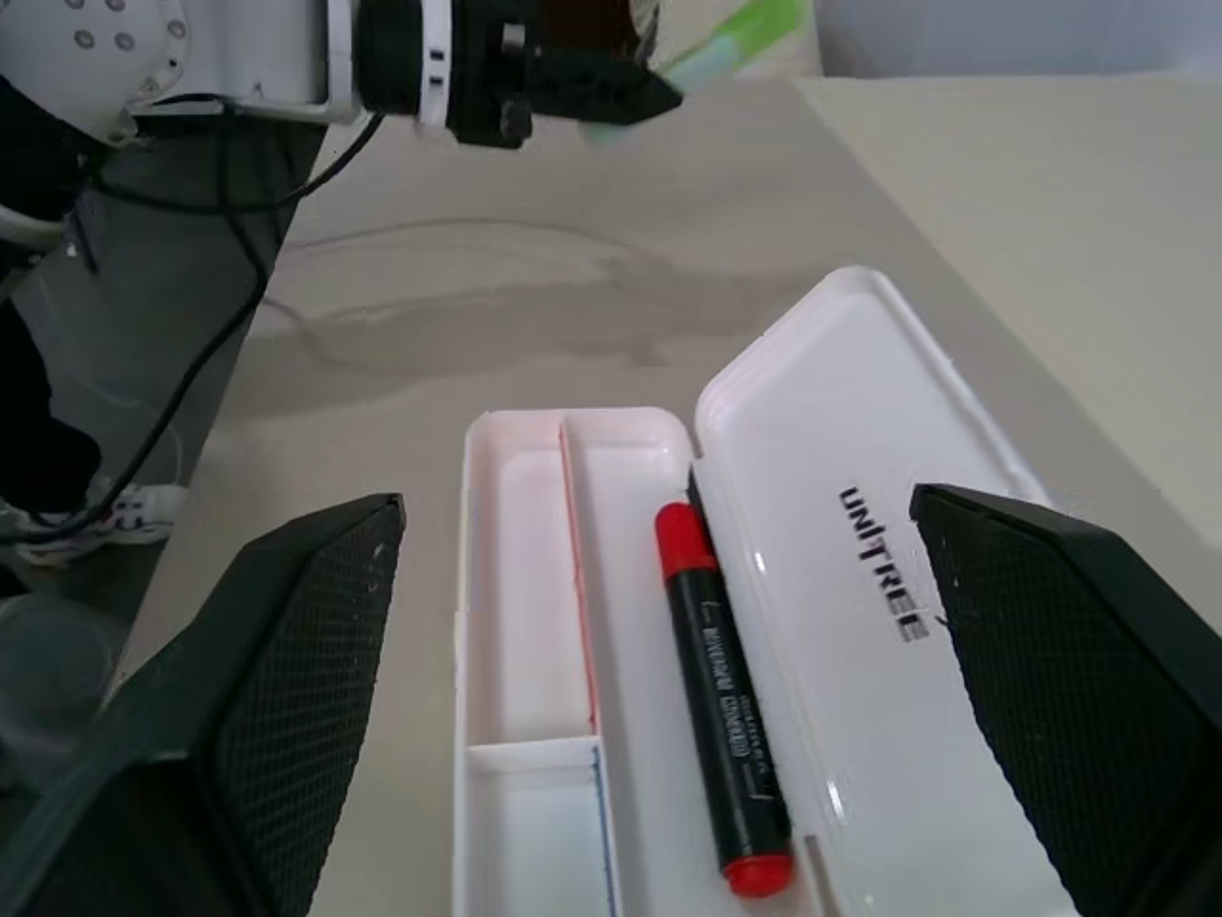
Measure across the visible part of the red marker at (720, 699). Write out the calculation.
True size ≈ 1.9 cm
Edge pixels: (690, 706), (754, 693)
Size in the image = √((754 − 690)² + (706 − 693)²) = 65 px
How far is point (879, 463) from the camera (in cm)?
23.0
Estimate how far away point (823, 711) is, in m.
0.212
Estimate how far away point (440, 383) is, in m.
0.353
